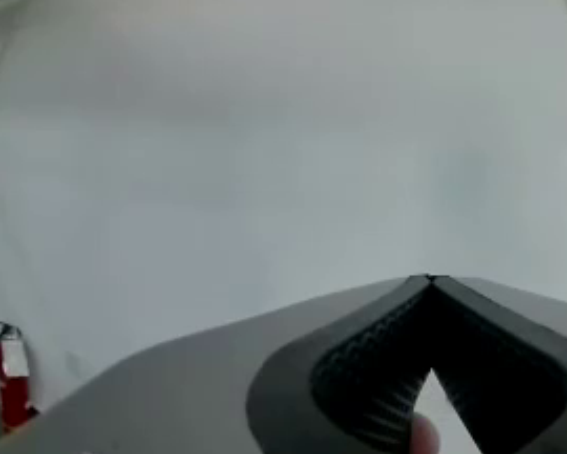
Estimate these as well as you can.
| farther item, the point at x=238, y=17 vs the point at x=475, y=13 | the point at x=238, y=17 |
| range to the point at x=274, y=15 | 40.2 inches |
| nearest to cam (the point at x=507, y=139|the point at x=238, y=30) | the point at x=507, y=139 |
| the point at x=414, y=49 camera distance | 32.5 inches |
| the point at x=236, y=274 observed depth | 39.8 inches |
